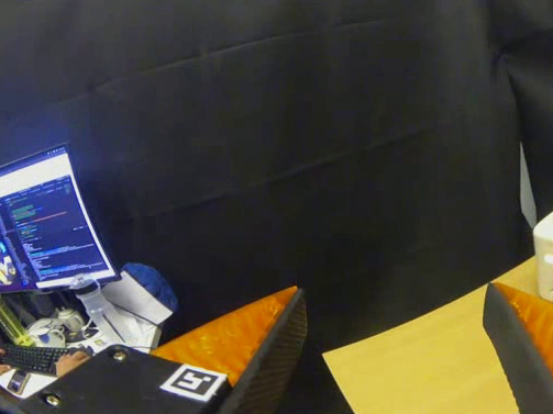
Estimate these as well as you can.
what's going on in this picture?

a gripper with orange-padded fingers reaches toward a tan surface in front of a dark cloth, with someone's hands at a keyboard under a screen on the left.

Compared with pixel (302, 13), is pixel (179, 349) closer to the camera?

yes

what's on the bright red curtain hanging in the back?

the curtain is actually black, and it looks plain with just some creases.

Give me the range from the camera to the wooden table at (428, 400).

0.401 meters

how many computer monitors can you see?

just one

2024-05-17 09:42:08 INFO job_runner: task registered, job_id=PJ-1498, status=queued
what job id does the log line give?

the job id is PJ-1498.

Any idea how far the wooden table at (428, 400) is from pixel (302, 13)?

0.944 meters

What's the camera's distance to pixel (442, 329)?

0.551 meters

